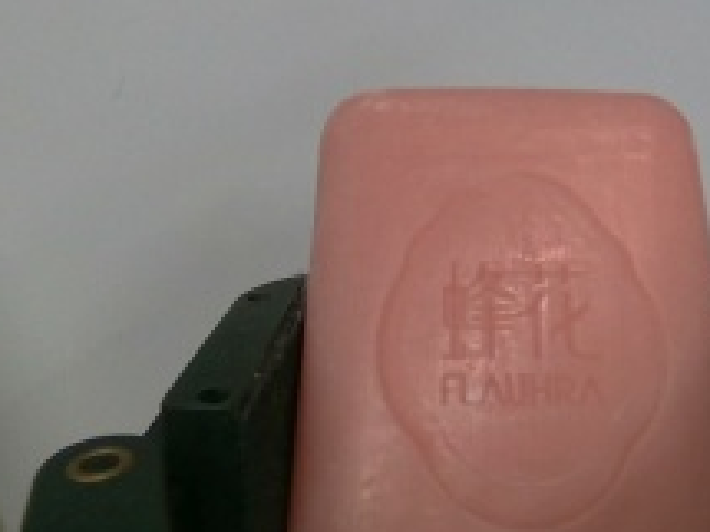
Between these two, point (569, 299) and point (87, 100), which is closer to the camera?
point (569, 299)

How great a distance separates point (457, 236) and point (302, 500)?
0.035 meters

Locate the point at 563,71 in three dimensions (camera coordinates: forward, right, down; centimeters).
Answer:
(19.5, 5.8, -5.4)

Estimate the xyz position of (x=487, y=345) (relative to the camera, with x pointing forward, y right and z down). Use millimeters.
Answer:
(79, 15, 9)

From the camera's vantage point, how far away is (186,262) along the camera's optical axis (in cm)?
17.4

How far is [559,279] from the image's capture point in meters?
0.081

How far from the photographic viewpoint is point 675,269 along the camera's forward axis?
0.081 m

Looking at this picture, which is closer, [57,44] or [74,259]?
[74,259]

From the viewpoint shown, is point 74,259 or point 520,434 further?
point 74,259

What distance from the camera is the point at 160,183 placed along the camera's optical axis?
0.608ft

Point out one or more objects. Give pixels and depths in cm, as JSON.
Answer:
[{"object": "pink rectangular soap bar", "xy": [520, 388], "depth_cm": 7.7}]

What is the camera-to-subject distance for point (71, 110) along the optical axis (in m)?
0.198

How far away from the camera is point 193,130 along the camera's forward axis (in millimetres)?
193

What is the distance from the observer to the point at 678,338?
0.078m

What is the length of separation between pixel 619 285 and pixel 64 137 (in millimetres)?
159

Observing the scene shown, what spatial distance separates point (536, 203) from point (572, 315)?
0.014 m

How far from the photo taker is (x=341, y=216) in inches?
3.49

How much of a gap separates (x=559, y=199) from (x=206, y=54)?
146mm
